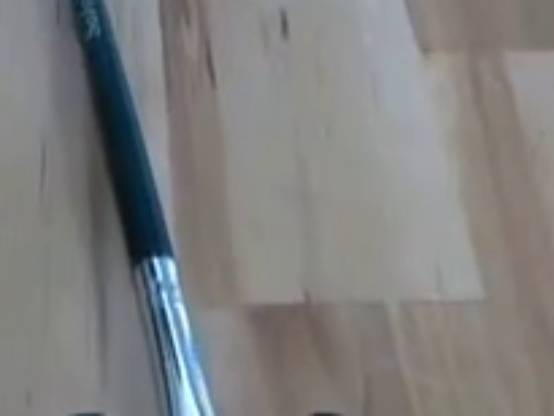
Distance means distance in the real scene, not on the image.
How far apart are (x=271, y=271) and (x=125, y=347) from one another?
0.080 ft

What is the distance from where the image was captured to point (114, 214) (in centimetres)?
13.1

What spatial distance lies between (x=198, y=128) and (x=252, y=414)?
0.050m

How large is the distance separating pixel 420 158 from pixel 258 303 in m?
0.039

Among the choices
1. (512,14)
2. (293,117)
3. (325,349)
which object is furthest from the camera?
(512,14)

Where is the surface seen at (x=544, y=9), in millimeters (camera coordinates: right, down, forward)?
(47, -35, 171)

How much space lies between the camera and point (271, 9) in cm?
16.3

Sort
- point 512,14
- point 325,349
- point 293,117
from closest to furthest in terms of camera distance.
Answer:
point 325,349, point 293,117, point 512,14

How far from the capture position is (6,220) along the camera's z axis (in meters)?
0.128

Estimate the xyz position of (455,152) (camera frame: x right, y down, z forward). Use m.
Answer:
(0.028, -0.008, 0.148)

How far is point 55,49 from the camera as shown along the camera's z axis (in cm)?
15.0

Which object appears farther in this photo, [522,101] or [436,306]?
[522,101]

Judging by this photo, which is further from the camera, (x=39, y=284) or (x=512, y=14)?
(x=512, y=14)

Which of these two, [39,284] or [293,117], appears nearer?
[39,284]

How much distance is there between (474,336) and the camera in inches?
4.99

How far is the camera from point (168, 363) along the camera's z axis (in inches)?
4.53

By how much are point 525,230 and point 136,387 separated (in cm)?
6.4

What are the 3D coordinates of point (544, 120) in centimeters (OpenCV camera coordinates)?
(4.3, -1.4, 15.4)

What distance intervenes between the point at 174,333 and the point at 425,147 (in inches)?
2.14

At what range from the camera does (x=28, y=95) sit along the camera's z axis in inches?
5.66

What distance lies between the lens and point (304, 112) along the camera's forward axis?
0.148 metres

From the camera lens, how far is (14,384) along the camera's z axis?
0.369 ft
